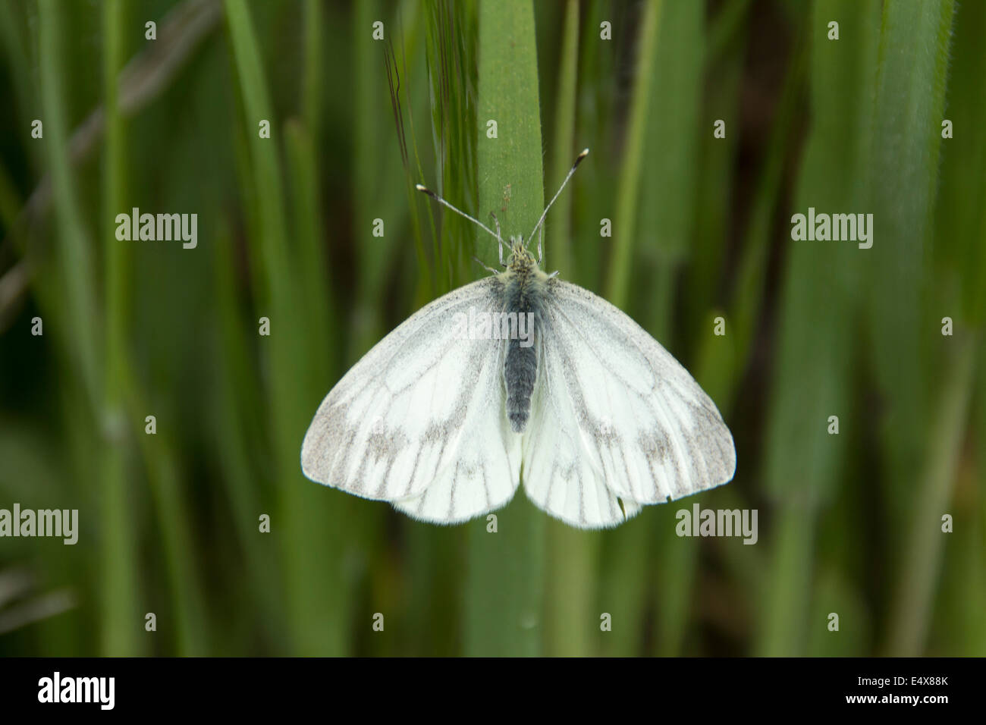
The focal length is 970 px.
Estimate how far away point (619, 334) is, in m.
0.094
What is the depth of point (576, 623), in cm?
11.2
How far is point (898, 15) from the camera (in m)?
0.086
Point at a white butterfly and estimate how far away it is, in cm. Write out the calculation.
Location: (518, 406)
Opposite edges: (319, 406), (716, 409)
Size in pixels = √((716 - 319)² + (409 - 406)²) = 397 px
Physical size ≈ 3.9 cm
Depth = focal length · physical size / size in pixels = 970 · 3.9 / 397 = 9.5 cm
